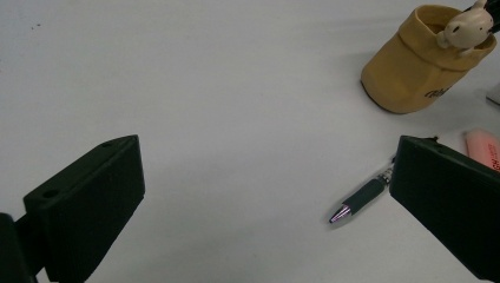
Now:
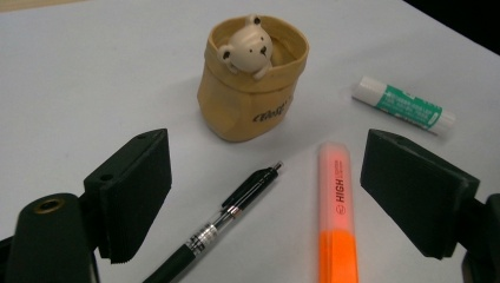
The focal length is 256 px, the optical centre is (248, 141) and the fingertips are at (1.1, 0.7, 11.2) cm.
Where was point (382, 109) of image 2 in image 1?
out of view
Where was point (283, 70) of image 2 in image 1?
[480, 53]
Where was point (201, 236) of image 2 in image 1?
[387, 175]
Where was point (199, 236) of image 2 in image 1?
[387, 175]
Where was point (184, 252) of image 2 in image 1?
[375, 184]
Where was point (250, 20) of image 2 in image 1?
[482, 3]
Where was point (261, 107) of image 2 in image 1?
[439, 84]
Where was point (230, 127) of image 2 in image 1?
[401, 98]
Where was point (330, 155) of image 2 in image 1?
[483, 139]
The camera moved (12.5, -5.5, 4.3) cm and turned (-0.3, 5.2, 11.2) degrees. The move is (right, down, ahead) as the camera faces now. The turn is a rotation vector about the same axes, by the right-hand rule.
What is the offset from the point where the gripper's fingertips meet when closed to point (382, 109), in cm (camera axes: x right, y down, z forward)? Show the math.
Same point in image 1: out of view, so can't triangulate
Depth by eye ≈ 26.5 cm
Right of the camera = (x − centre x) × depth ÷ focal length = (382 − 248) × 26.5 ÷ 256 = 13.9 cm
Down from the camera = (y − centre y) × depth ÷ focal length = (109 − 141) × 26.5 ÷ 256 = -3.3 cm
Offset = (right, down, depth) − fingertips = (13.9, -3.3, 26.5) − (1.1, 0.7, 11.2) = (12.8, -4.0, 15.3) cm
If I closed now, would that point be between the fingertips? no
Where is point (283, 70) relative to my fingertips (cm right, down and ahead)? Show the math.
Same point in image 1: (480, 53)
Lens distortion: small
With the camera's turn undone = (480, 53) rotated by (0.3, -5.2, -11.2) degrees = (422, 19)
Shift in x = 422 − 283 = 139 px
Pixels from centre = 422 − 248 = 174 px
Depth = (focal length × move right − pixels from centre × move ahead) ÷ shift = (256 × 12.5 − 174 × 4.3) ÷ 139 = (3200 − 748.2) ÷ 139 = 2451.8 ÷ 139 = 17.6 cm
Right of the camera = (x − centre x) × depth ÷ focal length = (283 − 248) × 17.6 ÷ 256 = 2.4 cm
Down from the camera = (y − centre y) × depth ÷ focal length = (70 − 141) × 17.6 ÷ 256 = -4.9 cm
Offset = (right, down, depth) − fingertips = (2.4, -4.9, 17.6) − (1.1, 0.7, 11.2) = (1.3, -5.6, 6.4) cm
If I closed now, would that point be between the fingertips? no
